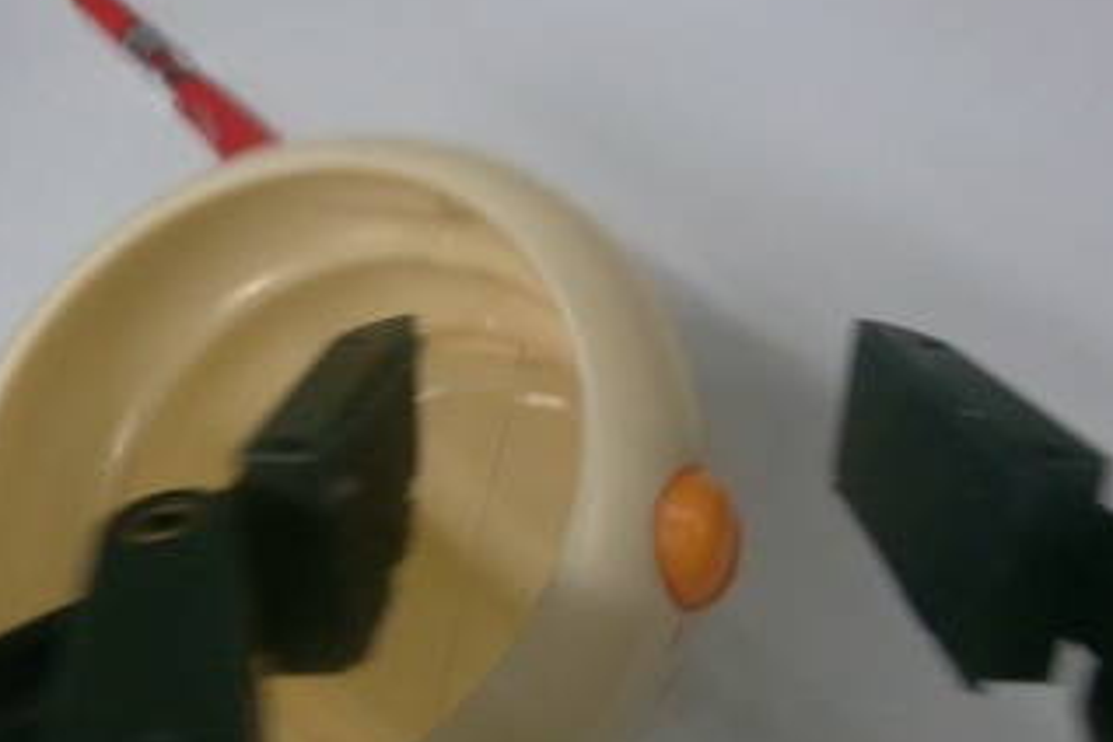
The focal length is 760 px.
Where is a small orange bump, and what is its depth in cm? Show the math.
Position in the image: (698, 530)
Edges: (698, 470), (698, 607)
Apparent span = 607 - 470 = 137 px
Actual span ~ 1.5 cm
Depth = focal length * actual span / apparent span = 760 * 1.5 / 137 = 8.3 cm
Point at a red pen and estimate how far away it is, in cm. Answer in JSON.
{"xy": [218, 117], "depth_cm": 23.7}
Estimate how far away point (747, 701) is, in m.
0.158
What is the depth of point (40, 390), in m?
0.102
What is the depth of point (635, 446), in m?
0.085
